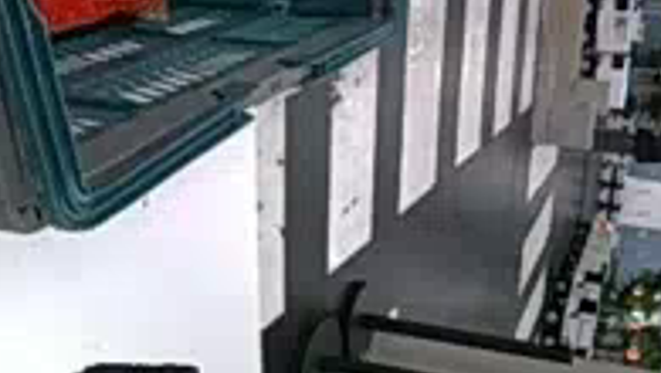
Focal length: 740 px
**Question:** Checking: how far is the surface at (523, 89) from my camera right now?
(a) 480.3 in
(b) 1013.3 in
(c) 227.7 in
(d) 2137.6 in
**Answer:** c

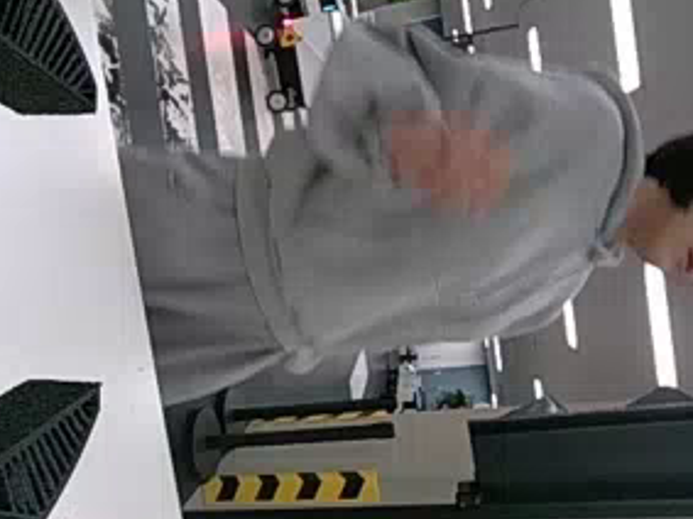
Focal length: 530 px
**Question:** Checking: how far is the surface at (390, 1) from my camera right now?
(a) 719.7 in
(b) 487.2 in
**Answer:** b

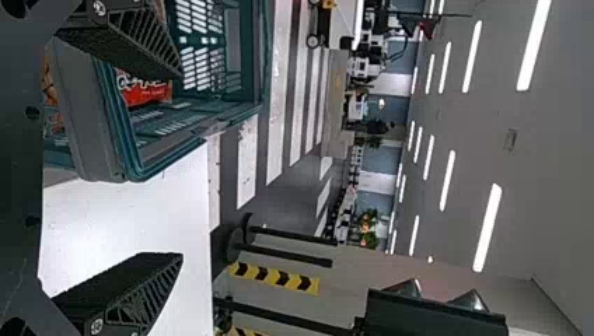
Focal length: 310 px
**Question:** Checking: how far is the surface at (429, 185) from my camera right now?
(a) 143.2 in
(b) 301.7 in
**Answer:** b

